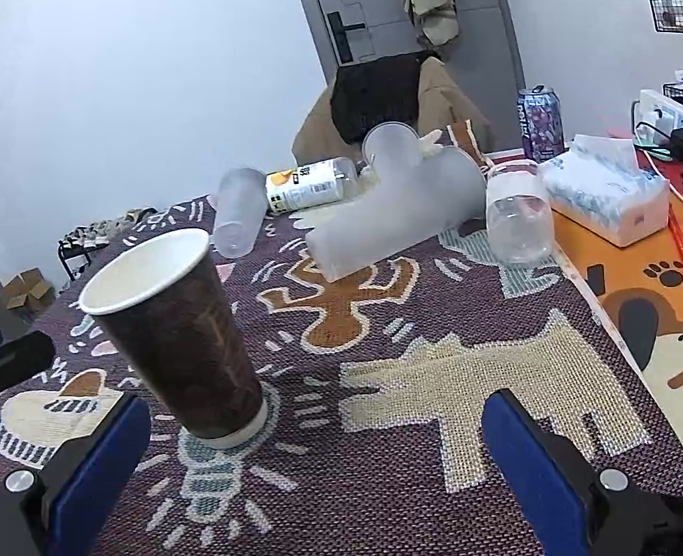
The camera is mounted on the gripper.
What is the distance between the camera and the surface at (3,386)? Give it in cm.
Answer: 12.7 centimetres
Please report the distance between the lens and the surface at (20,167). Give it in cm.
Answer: 186.7 centimetres
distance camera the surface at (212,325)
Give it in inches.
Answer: 8.9 inches
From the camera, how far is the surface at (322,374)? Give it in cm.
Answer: 31.1 centimetres
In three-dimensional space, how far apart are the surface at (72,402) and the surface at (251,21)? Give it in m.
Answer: 1.754 metres
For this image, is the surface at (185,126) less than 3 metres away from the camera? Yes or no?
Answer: yes
